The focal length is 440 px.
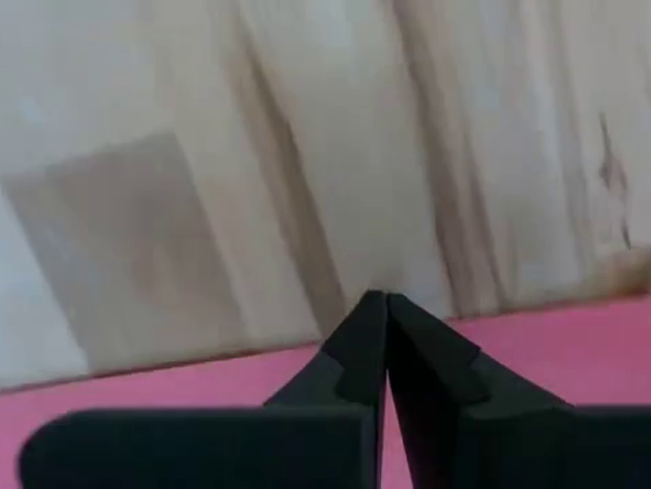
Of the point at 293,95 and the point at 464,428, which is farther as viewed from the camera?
the point at 293,95

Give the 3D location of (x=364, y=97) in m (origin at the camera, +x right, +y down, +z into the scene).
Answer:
(0.009, -0.032, 0.096)

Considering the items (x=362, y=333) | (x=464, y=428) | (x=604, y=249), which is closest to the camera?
(x=464, y=428)

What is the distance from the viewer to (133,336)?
114 millimetres

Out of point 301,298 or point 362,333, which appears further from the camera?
point 301,298

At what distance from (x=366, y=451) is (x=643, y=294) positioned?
101mm

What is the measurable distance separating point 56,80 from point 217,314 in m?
0.063

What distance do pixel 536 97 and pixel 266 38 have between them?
0.196 feet

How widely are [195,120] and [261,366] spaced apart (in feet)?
0.199

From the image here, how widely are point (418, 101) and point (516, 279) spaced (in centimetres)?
4.8

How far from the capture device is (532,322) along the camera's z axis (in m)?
0.104

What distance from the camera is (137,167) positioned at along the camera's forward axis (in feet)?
0.338

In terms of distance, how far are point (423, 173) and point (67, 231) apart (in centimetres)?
8.6

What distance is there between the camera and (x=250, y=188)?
0.337ft

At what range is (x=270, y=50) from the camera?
0.095 m

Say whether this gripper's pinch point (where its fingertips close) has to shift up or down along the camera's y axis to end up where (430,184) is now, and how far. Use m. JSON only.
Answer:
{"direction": "up", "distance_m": 0.033}

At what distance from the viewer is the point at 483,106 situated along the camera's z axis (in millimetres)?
95

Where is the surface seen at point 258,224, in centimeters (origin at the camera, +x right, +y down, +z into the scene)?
(-1.6, -0.5, 10.5)

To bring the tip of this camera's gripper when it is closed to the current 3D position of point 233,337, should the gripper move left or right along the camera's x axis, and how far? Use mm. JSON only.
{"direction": "left", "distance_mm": 39}

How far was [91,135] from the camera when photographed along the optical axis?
102 mm

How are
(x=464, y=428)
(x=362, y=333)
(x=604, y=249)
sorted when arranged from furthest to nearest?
(x=604, y=249), (x=362, y=333), (x=464, y=428)

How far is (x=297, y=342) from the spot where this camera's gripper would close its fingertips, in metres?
0.024

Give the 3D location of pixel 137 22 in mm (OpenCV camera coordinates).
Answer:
(-40, -47, 95)

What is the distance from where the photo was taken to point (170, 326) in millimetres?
113

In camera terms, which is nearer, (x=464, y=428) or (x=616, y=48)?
(x=464, y=428)

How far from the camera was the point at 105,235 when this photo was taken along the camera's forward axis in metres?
0.108

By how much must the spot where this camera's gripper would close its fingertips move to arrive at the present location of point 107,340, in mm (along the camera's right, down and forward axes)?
(-72, 6, 6)
